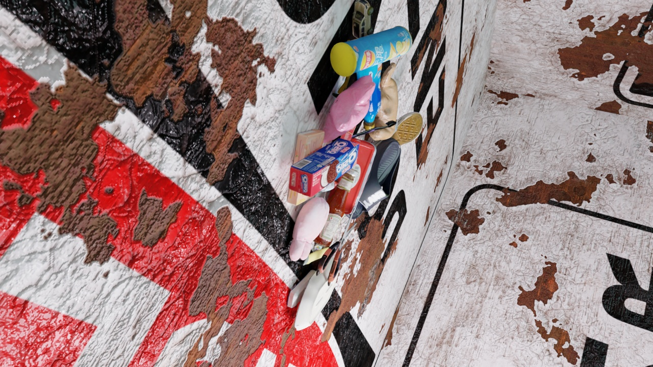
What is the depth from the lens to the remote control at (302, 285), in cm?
122.0
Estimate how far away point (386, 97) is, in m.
1.26
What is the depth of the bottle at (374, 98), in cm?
118.9
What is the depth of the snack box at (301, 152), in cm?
102.0
